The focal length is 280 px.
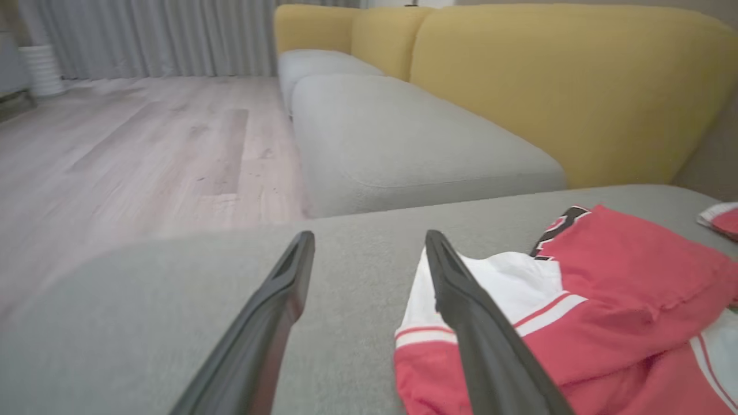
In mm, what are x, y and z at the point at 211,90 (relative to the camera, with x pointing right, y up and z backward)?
(-1401, 1152, -2455)

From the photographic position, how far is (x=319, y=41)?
2.369 meters

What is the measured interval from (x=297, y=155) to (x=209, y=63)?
241.8 centimetres

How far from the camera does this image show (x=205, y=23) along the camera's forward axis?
2.743 metres

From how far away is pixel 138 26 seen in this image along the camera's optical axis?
2.582 metres

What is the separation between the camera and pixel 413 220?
1.195 feet

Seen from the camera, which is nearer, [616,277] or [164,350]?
[164,350]

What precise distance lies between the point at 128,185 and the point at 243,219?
57.1 centimetres

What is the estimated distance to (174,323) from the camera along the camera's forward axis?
223 millimetres

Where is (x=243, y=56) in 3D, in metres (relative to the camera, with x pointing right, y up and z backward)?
(-1.365, 1.781, -3.005)

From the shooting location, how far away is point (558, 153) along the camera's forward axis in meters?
0.732

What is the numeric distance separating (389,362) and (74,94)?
10.865 feet

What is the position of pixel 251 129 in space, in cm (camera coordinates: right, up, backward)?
(-71.6, 55.5, -170.4)

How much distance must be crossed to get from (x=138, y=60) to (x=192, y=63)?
0.507 m

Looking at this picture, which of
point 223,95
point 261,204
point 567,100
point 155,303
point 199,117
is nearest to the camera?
point 155,303

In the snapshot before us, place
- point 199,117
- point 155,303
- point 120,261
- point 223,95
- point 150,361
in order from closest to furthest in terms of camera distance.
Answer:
point 150,361 → point 155,303 → point 120,261 → point 199,117 → point 223,95

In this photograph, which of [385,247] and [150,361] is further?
[385,247]

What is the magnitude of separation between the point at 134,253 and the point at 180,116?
6.485ft

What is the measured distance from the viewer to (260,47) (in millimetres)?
3007

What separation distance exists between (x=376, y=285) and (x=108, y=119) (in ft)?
7.584

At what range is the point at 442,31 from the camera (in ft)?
3.917

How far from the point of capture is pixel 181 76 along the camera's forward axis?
9.558ft

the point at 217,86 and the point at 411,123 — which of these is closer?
the point at 411,123
